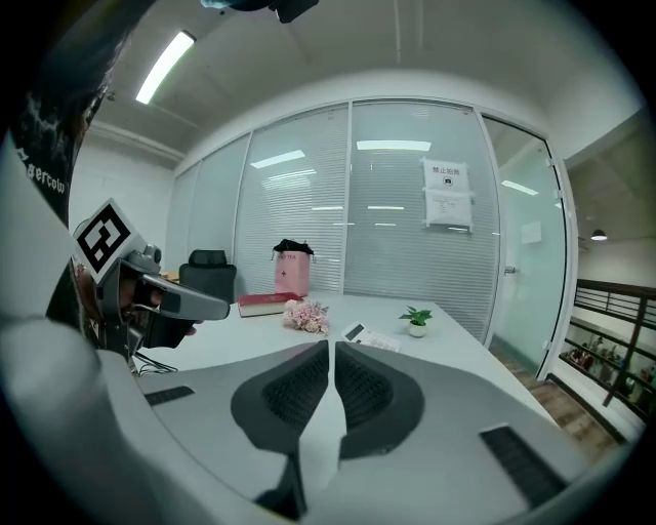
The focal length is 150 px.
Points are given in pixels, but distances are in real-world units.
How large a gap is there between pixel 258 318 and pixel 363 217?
0.883m

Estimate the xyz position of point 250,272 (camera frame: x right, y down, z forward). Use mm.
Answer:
(-749, 72, 1346)

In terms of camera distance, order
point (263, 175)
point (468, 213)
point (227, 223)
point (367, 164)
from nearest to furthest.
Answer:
1. point (468, 213)
2. point (367, 164)
3. point (263, 175)
4. point (227, 223)

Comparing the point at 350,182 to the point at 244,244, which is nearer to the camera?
the point at 350,182

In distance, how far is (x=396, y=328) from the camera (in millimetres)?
532

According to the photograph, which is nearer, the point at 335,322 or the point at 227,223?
the point at 335,322

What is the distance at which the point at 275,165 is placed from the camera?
49.21 inches

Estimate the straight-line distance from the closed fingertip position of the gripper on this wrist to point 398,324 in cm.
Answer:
56.9

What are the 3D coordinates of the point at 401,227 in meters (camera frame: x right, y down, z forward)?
(0.468, -0.250, 0.967)

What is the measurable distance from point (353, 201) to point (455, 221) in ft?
2.352

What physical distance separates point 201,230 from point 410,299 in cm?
238.3

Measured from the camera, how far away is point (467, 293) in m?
0.834

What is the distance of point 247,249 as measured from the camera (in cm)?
135.4

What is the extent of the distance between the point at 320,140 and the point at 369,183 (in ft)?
1.984

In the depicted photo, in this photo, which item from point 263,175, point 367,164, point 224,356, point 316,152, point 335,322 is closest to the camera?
point 224,356

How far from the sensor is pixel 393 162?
3.149ft

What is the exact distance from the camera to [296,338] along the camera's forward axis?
1.436 feet

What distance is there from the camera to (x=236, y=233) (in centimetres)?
140.2

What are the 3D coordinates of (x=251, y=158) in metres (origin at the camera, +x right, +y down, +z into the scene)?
(-0.843, -1.128, 1.349)

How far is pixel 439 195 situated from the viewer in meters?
0.866

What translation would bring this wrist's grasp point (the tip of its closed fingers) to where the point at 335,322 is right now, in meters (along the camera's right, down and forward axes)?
(0.025, 0.173, 0.475)

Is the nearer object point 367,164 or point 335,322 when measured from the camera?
point 335,322

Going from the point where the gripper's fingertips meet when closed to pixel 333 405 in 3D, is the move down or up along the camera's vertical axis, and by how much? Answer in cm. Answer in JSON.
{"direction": "down", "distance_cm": 19.0}

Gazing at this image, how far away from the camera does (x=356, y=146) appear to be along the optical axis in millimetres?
1034

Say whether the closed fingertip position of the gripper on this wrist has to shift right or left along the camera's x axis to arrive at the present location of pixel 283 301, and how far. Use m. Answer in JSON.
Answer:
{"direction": "left", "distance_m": 0.202}

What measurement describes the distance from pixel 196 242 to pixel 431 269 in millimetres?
2573

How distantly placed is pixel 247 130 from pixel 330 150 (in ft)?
4.058
